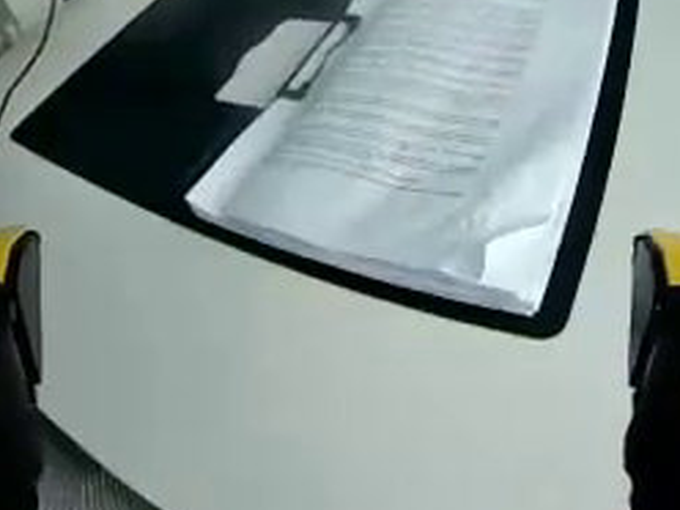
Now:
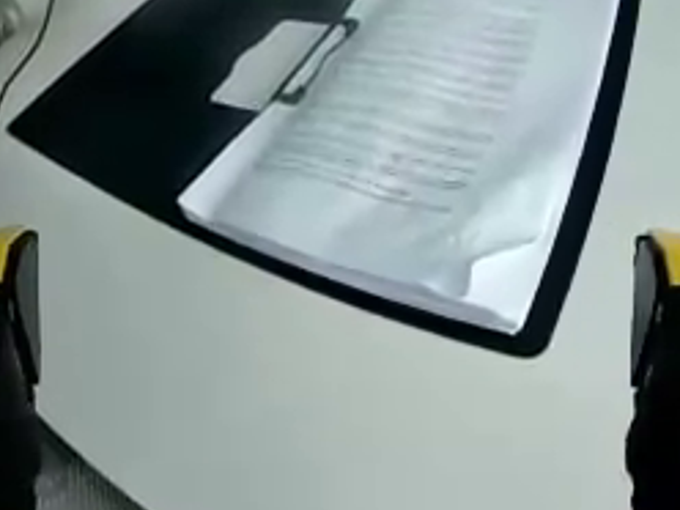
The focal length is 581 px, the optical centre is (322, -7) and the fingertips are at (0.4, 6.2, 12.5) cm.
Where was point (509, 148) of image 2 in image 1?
[517, 133]
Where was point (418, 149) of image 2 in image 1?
[426, 137]
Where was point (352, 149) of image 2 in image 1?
[359, 139]
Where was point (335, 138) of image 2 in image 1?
[342, 129]
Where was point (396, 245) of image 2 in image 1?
[408, 231]
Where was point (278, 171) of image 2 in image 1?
[285, 164]
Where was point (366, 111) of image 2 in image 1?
[370, 101]
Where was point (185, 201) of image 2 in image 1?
[192, 198]
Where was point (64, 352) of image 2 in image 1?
[68, 352]
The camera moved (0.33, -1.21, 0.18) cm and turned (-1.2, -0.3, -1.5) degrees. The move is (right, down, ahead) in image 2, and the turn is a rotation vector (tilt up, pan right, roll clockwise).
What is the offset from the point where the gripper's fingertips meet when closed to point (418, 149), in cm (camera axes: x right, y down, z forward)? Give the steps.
Match in image 1: (426, 137)
Lens distortion: small
Without the rotation = (426, 137) rotated by (1.2, 0.3, 1.5) degrees = (425, 127)
Shift in y = 127 - 149 = -22 px
Pixels from centre = 127 - (-7) = 134 px
Depth = (focal length * move down - pixels from centre * move ahead) / shift = (581 * (-1.21) - 134 * 0.18) / (-22) = (-703.01 - 24.12) / (-22) = -727.13 / (-22) = 33.1 cm
Right of the camera: about 5.6 cm
Down from the camera: about 9.2 cm
Offset = (right, down, depth) - fingertips = (5.6, 9.2, 33.1) - (0.4, 6.2, 12.5) = (5.2, 3.0, 20.6) cm
Between the fingers? no
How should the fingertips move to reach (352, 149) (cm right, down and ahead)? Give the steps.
Match in image 1: (359, 139)
Lens distortion: small
Without the rotation = (359, 139) rotated by (1.2, 0.3, 1.5) degrees = (358, 127)
Shift in y = 127 - 149 = -22 px
Pixels from centre = 127 - (-7) = 134 px
Depth = (focal length * move down - pixels from centre * move ahead) / shift = (581 * (-1.21) - 134 * 0.18) / (-22) = (-703.01 - 24.12) / (-22) = -727.13 / (-22) = 33.1 cm
Right of the camera: about 1.7 cm
Down from the camera: about 9.1 cm
Offset = (right, down, depth) - fingertips = (1.7, 9.1, 33.1) - (0.4, 6.2, 12.5) = (1.3, 2.9, 20.6) cm
Between the fingers? no
